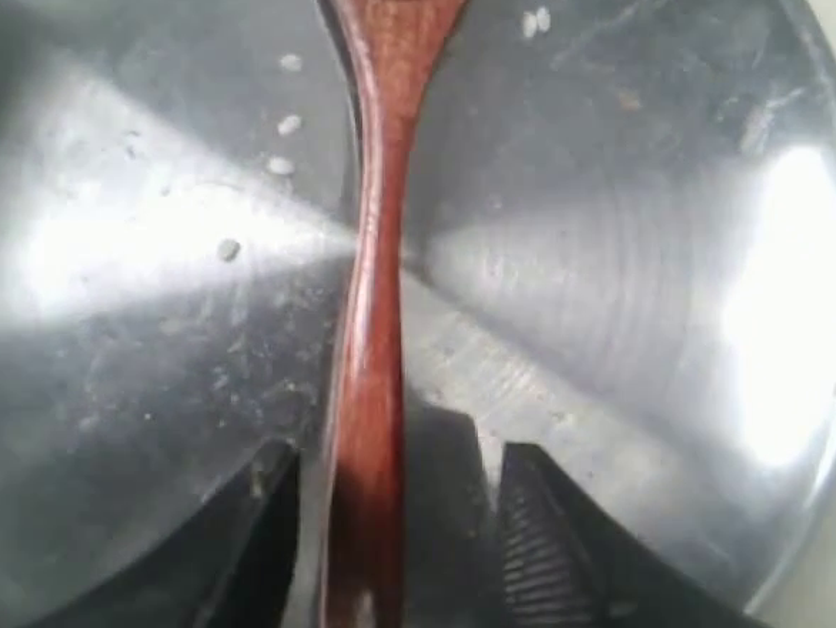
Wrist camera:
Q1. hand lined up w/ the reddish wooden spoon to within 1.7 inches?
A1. No.

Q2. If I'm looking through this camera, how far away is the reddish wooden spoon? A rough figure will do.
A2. 5 inches.

